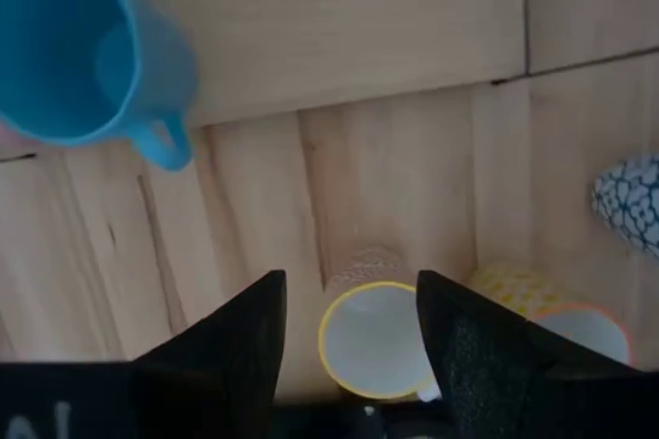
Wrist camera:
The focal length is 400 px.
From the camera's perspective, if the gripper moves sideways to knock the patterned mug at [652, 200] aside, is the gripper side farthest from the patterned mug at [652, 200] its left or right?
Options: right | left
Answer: left
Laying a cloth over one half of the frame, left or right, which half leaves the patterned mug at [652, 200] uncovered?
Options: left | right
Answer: left
